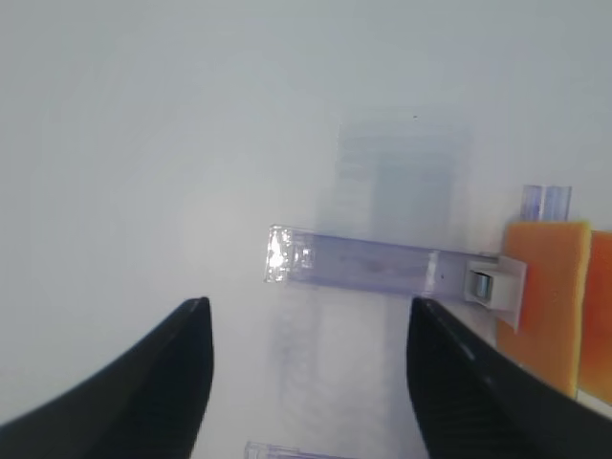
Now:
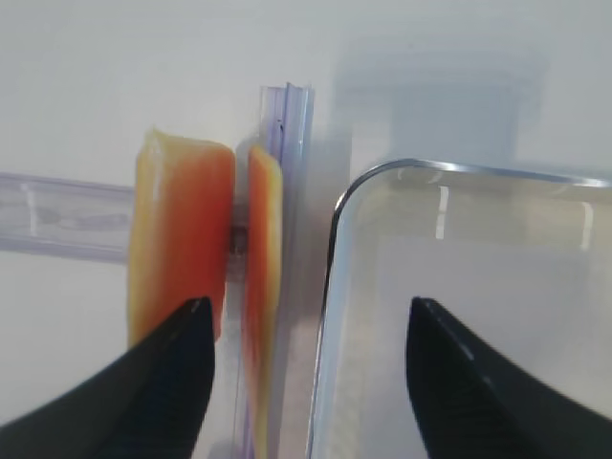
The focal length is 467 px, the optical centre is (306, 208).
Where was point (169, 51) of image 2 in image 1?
[463, 162]
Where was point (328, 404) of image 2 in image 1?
hidden
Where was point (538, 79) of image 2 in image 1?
out of view
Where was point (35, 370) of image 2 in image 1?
[352, 376]
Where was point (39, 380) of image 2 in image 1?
[354, 384]
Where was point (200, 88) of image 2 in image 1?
[482, 185]
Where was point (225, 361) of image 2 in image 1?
hidden
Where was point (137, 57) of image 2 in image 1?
[442, 165]
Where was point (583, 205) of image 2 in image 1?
out of view
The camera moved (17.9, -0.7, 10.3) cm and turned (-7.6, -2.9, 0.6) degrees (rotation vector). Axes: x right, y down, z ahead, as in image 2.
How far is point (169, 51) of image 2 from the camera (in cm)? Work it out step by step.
Match in image 1: (463, 162)
Lens distortion: small
With the camera's turn undone = (463, 162) rotated by (7.6, 2.9, -0.6) degrees = (493, 95)
Shift in x = 493 − 169 = 324 px
Pixels from centre = 493 − 306 = 187 px
Depth = (focal length × move right − pixels from centre × move ahead) / shift = (467 × 17.9 − 187 × 10.3) / 324 = (8359.3 − 1926.1) / 324 = 6433.2 / 324 = 19.9 cm
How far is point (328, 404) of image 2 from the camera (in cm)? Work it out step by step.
Match in image 1: hidden, so can't triangulate
Depth by eye ≈ 21.9 cm
